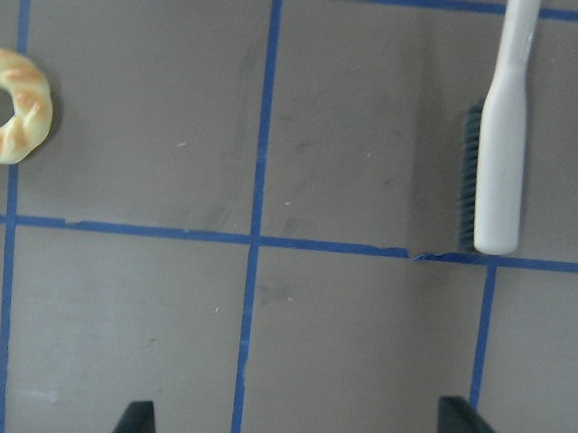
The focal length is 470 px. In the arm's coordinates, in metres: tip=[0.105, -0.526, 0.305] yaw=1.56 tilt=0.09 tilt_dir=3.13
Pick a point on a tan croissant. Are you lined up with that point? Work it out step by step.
Tan croissant: at (17, 99)
Spot straight below the gripper: (274, 295)
Gap right in the picture ~ -0.236 m
Gap up in the picture ~ 0.193 m
Picture right, in the arm's axes = (cos(yaw), sin(yaw)) = (cos(1.56), sin(1.56)) = (0.011, 1.000)
Picture up, in the arm's axes = (-sin(yaw), cos(yaw)) = (-1.000, 0.011)
Move = gap right * picture right + gap up * picture up = -0.236 * (0.011, 1.000) + 0.193 * (-1.000, 0.011) = (-0.196, -0.234) m
Target = tip + move = (0.105, -0.526) + (-0.196, -0.234) = (-0.091, -0.760) m
Length of the move = sqrt((-0.196)**2 + (-0.234)**2) = 0.305 m
Lined up (within 0.02 m)? 0.305 >= 0.02, so no
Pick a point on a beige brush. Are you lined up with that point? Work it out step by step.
Beige brush: at (497, 170)
Spot straight below the gripper: (274, 295)
Gap right in the picture ~ 0.193 m
Gap up in the picture ~ 0.111 m
Picture right, in the arm's axes = (cos(yaw), sin(yaw)) = (cos(1.56), sin(1.56)) = (0.011, 1.000)
Picture up, in the arm's axes = (-sin(yaw), cos(yaw)) = (-1.000, 0.011)
Move = gap right * picture right + gap up * picture up = 0.193 * (0.011, 1.000) + 0.111 * (-1.000, 0.011) = (-0.109, 0.194) m
Target = tip + move = (0.105, -0.526) + (-0.109, 0.194) = (-0.004, -0.332) m
Length of the move = sqrt((-0.109)**2 + 0.194**2) = 0.223 m
Lined up (within 0.02 m)? 0.223 >= 0.02, so no
